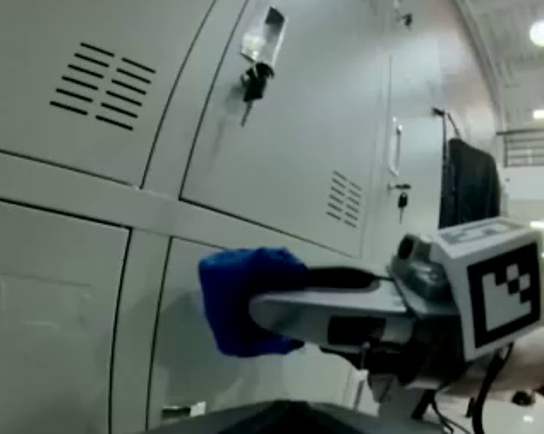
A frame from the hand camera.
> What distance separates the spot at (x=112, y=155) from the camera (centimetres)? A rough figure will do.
~18 cm
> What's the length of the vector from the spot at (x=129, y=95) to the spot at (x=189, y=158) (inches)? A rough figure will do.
~3 in
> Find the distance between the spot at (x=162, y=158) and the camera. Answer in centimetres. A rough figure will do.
~20 cm
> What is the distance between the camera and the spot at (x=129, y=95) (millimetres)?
~189 mm
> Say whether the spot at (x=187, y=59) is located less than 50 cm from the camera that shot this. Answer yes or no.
Yes
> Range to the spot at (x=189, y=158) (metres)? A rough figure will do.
~0.22 m
